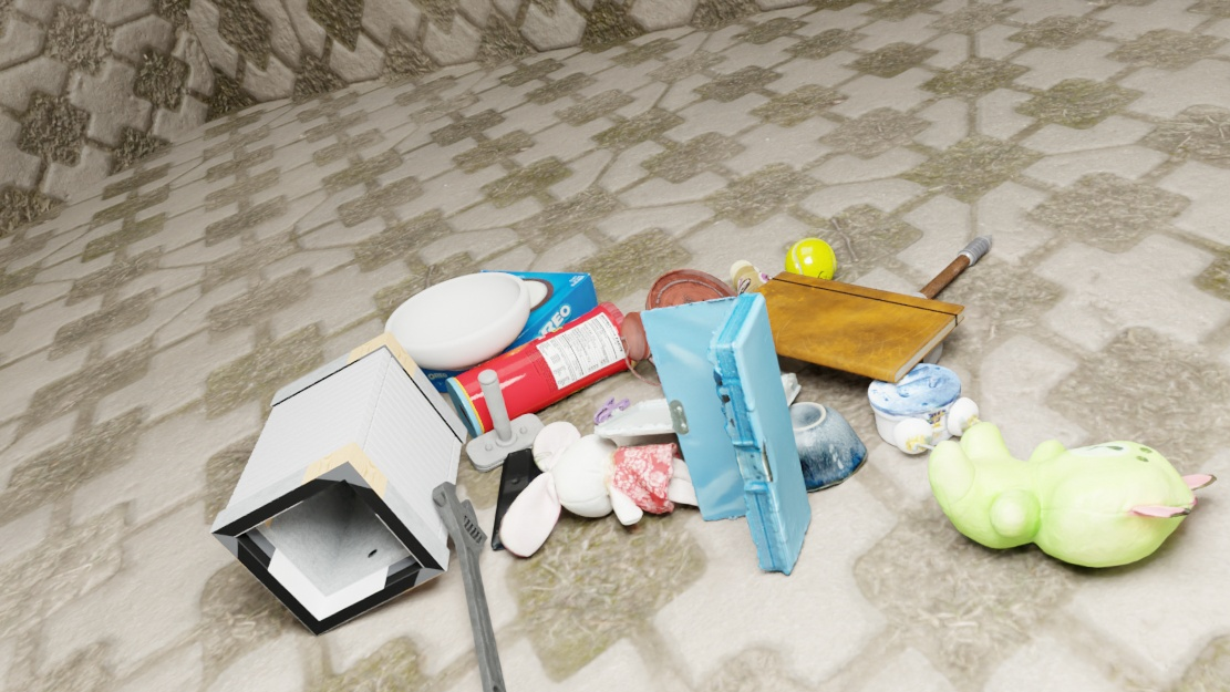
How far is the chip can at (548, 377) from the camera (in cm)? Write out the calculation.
Edge pixels: (452, 401), (622, 316)
True size parallel to the image plane ~ 22.3 cm
Size in pixels = sqrt((622 - 452)**2 + (401 - 316)**2) = 190 px
Focal length ~ 1020 px
Distance = focal length * true size / size in pixels = 1020 * 22.3 / 190 = 119.7 cm
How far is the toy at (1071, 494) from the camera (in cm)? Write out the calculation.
Edge pixels: (927, 469), (1194, 505)
True size parallel to the image plane ~ 21.5 cm
Size in pixels = sqrt((1194 - 927)**2 + (505 - 469)**2) = 269 px
Distance = focal length * true size / size in pixels = 1020 * 21.5 / 269 = 81.5 cm
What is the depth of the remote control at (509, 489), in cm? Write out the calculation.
Edge pixels: (533, 459), (491, 546)
True size parallel to the image plane ~ 10.0 cm
Size in pixels = sqrt((533 - 491)**2 + (546 - 459)**2) = 97 px
Distance = focal length * true size / size in pixels = 1020 * 10.0 / 97 = 105.2 cm
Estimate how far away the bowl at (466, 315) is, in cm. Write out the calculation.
Edge pixels: (401, 346), (530, 294)
True size parallel to the image plane ~ 16.8 cm
Size in pixels = sqrt((530 - 401)**2 + (346 - 294)**2) = 139 px
Distance = focal length * true size / size in pixels = 1020 * 16.8 / 139 = 123.3 cm
